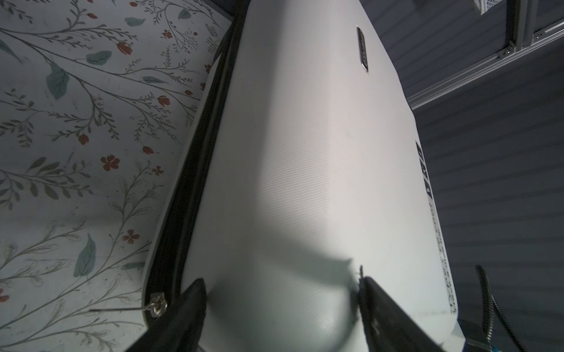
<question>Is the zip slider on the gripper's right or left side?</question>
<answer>left</answer>
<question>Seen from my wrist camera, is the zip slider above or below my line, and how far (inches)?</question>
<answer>0.8 down</answer>
